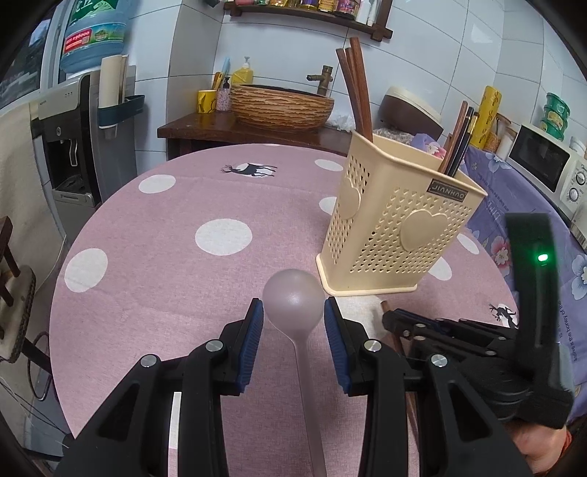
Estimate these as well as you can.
Q: what is distance of the spot at pixel (227, 398) to the camera
Measure in inches. Just the number.
A: 5.3
Q: What depth would a depth sensor at the camera report for the spot at pixel (448, 295), in inches? Just the number.
A: 10.3
Q: Give the depth of the spot at pixel (294, 175) relative to the camera. Measure in inches. Just the number.
A: 16.9
Q: the spot at pixel (274, 407) vs the spot at pixel (466, 349), which is further away
A: spot at pixel (274, 407)
Q: Relative to the camera, is the spot at pixel (192, 368) farther off than the spot at pixel (329, 430)?
A: no
